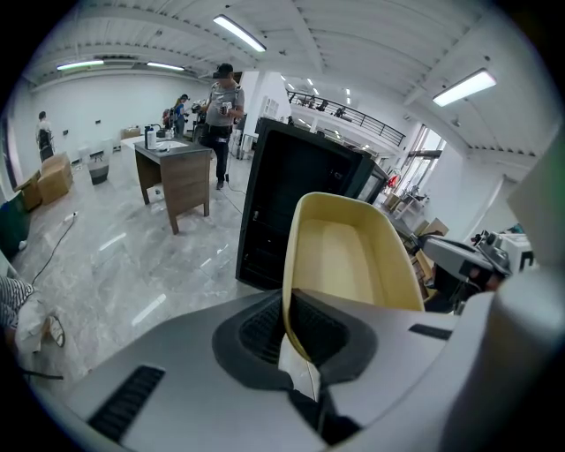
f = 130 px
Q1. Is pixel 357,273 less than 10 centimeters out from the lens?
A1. no

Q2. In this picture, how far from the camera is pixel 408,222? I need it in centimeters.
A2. 284.4 centimeters

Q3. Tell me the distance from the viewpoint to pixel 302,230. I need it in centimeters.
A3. 16.4 centimeters

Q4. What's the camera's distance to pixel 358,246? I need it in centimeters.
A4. 15.4 centimeters

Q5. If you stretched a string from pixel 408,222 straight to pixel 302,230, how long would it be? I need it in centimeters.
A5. 428.2 centimeters

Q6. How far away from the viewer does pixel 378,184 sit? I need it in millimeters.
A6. 586 millimeters

